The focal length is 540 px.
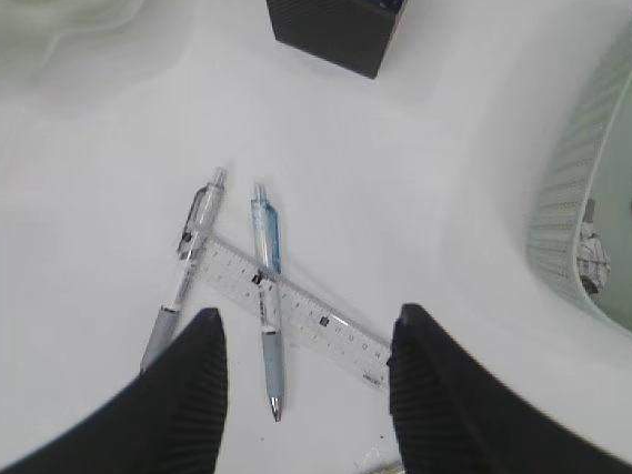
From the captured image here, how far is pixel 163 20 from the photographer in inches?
13.57

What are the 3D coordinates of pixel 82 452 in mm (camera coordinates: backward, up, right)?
(-70, -27, -29)

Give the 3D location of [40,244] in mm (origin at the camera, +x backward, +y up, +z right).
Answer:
(-349, -5, -175)

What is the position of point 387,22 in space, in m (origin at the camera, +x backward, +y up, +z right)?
(-0.248, 0.099, 0.033)

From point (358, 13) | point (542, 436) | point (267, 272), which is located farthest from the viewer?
point (267, 272)

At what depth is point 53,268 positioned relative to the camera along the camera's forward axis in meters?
0.35

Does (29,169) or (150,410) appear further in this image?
(29,169)

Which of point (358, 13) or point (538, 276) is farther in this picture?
point (538, 276)

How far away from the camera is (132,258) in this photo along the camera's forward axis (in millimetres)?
348

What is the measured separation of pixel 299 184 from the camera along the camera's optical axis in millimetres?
346

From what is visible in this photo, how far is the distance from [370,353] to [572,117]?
194 mm

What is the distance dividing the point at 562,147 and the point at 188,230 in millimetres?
235

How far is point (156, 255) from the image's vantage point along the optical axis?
13.69 inches

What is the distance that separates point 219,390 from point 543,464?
63 mm

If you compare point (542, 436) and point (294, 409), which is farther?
point (294, 409)

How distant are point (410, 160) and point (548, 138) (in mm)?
87

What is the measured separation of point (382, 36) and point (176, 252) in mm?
183

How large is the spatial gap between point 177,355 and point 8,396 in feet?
1.04

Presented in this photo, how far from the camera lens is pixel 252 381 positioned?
34.9 cm

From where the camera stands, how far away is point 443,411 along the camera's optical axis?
8.4cm

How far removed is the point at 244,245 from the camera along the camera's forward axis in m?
0.35

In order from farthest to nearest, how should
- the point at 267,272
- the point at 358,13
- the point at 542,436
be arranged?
the point at 267,272, the point at 358,13, the point at 542,436

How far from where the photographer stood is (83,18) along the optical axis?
0.34m
